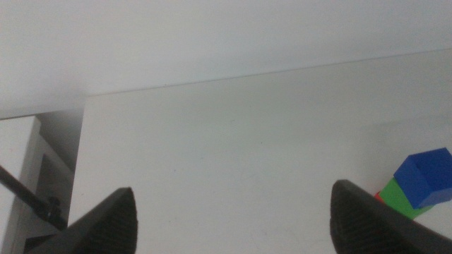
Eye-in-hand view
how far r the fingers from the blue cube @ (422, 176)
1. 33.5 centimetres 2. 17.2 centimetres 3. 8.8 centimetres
1
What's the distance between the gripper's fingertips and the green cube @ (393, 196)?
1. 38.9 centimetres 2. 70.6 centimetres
1
